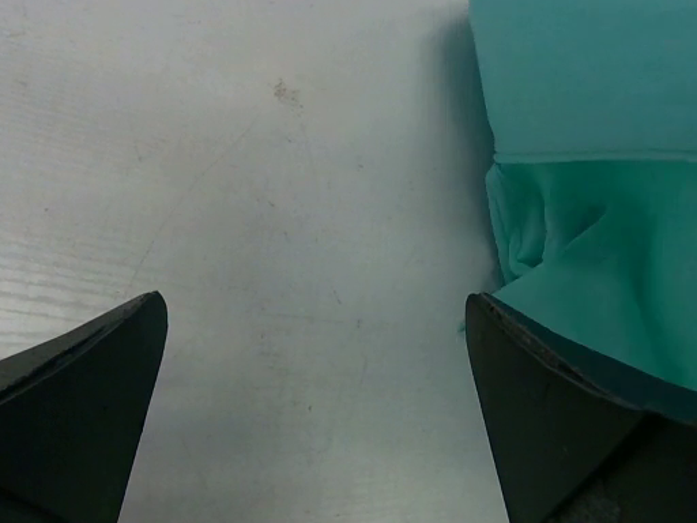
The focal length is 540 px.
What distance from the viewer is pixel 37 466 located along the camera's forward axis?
8.6 cm

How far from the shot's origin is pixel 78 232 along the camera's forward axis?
233mm

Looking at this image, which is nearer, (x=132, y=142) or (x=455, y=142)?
(x=132, y=142)

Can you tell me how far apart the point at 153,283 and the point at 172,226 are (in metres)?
0.029

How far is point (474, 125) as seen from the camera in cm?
37.5

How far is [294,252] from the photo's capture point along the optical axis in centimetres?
28.6

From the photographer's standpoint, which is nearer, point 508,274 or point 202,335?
point 202,335

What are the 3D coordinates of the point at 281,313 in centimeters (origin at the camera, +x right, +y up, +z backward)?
(-3.5, -2.7, -27.7)

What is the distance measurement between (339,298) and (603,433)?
0.735 feet

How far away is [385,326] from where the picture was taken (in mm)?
309

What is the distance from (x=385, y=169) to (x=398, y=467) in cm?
17.2

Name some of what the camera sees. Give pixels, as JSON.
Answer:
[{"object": "shirt", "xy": [624, 181]}]

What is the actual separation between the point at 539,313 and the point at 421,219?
8.9 centimetres

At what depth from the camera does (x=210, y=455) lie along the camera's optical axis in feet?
0.810

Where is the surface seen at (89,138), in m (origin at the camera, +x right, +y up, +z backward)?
(-0.120, 0.057, -0.241)

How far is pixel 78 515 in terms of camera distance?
0.099 meters

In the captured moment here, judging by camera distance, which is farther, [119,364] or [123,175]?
[123,175]

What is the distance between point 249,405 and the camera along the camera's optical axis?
0.260 meters
